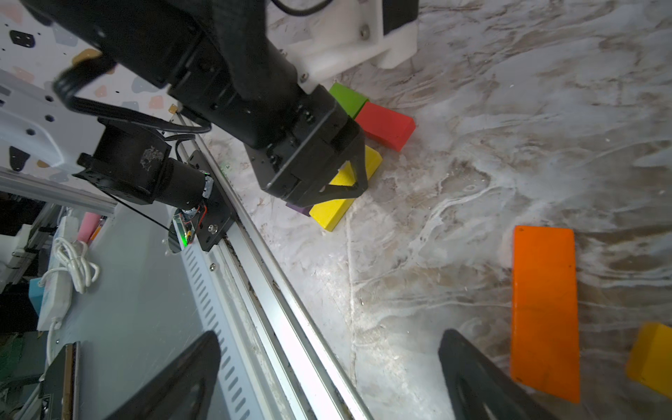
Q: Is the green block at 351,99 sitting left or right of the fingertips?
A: right
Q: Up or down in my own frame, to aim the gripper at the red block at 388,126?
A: up
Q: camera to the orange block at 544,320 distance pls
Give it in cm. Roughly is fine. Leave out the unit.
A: 14
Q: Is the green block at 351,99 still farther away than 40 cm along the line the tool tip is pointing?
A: no
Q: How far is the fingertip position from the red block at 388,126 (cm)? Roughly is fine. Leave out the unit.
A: 20
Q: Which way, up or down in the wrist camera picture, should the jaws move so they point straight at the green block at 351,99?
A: up
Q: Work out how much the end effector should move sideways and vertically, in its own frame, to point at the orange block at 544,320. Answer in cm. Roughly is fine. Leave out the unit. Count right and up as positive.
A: (+12, -3)
